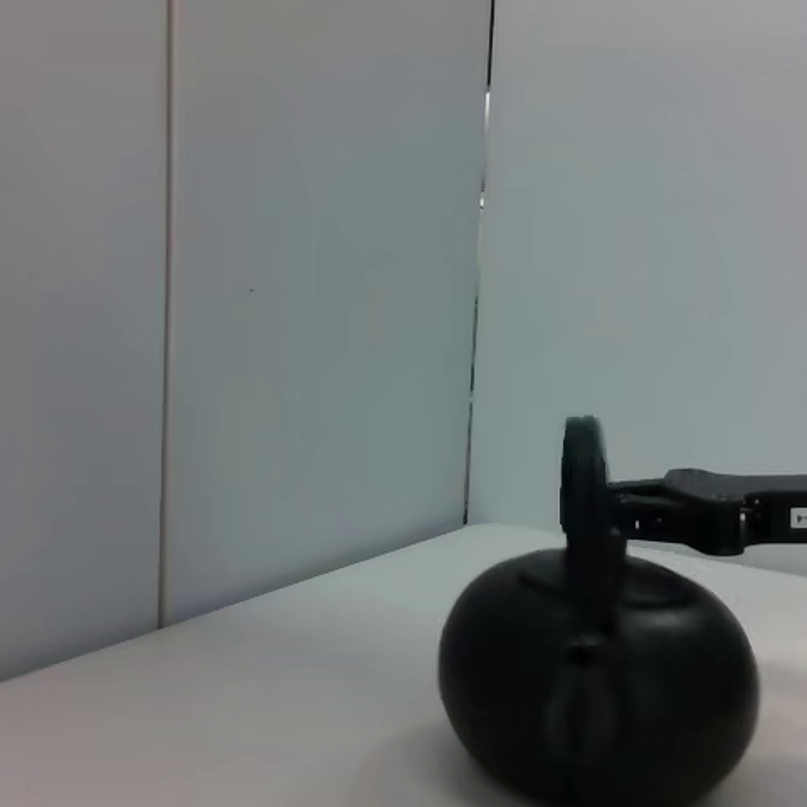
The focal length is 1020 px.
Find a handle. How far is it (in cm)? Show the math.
Location: (594, 542)
Edge pixels: (564, 526), (613, 521)
Size in the image = sqrt((613 - 564)^2 + (526 - 521)^2) = 49 px
Physical size: about 1.9 cm
Distance = focal length * physical size / size in the image = 1020 * 1.9 / 49 = 39.6 cm
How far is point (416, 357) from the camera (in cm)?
86.6
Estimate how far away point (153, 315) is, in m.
0.61
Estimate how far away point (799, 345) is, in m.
0.81
